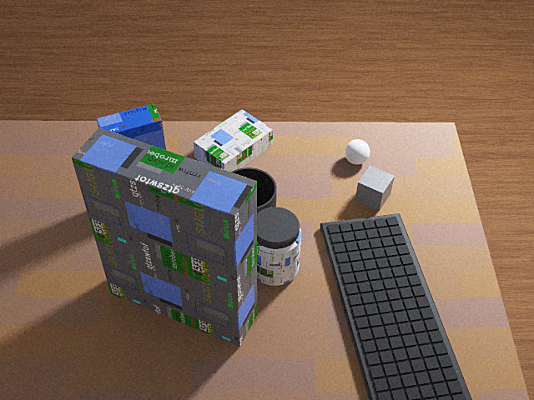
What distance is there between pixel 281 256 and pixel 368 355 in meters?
0.18

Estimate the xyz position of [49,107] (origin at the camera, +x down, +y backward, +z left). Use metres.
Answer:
(-0.293, -2.184, 0.690)

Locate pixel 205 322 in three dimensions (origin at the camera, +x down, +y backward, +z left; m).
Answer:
(0.169, -0.944, 0.084)

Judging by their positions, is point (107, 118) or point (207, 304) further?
point (107, 118)

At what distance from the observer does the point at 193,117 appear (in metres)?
2.16

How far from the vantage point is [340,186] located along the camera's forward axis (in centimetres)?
115.4

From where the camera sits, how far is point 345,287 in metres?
1.00

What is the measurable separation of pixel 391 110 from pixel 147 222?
150.3 centimetres

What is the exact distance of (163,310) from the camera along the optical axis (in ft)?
3.19

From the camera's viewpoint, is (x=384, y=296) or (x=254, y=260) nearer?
(x=254, y=260)

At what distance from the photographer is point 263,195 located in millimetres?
1095

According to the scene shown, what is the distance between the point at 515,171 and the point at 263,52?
3.051 feet

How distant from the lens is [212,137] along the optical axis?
117.1 cm

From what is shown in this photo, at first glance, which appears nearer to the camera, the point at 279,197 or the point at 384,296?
the point at 384,296

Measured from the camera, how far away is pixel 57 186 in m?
1.15

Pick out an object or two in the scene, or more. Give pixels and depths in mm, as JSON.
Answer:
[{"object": "ball", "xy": [357, 152], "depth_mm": 1157}, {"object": "jar", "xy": [277, 246], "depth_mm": 947}]

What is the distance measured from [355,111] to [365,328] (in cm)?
132.1

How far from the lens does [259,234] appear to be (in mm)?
952
